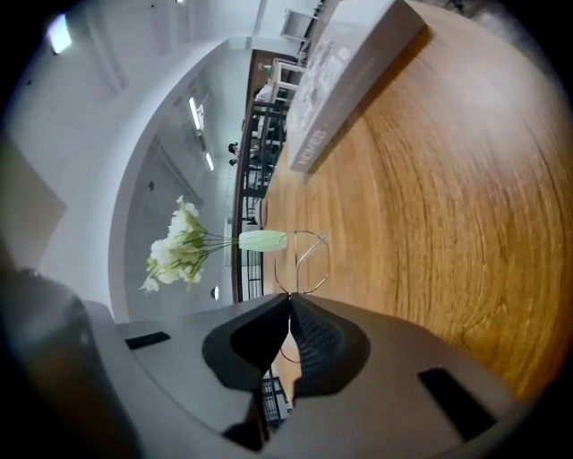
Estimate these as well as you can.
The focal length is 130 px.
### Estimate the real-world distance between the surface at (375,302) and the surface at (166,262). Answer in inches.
11.9 inches

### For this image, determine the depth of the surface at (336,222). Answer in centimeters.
16.5 centimeters

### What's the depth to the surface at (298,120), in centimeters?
19.6 centimeters

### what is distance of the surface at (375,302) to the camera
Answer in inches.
4.0 inches

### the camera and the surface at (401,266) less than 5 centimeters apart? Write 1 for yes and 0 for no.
0

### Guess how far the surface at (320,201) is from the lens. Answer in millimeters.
206 millimeters

